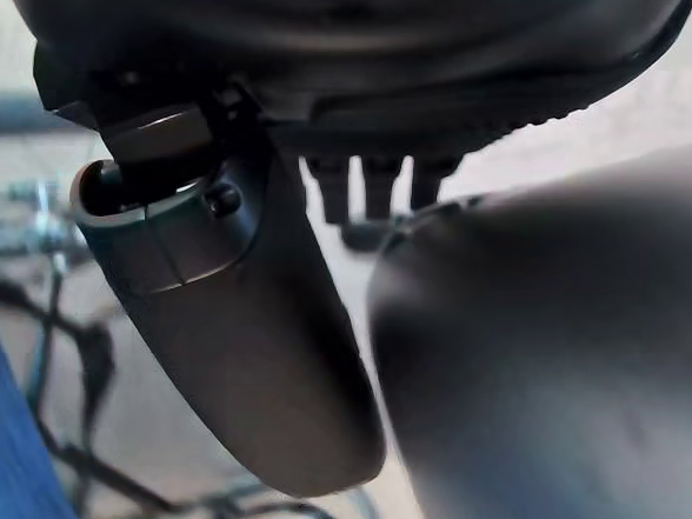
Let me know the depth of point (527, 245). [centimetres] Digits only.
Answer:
7.6
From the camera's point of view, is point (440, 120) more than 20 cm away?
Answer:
nope
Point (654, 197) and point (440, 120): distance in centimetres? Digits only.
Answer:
4.6
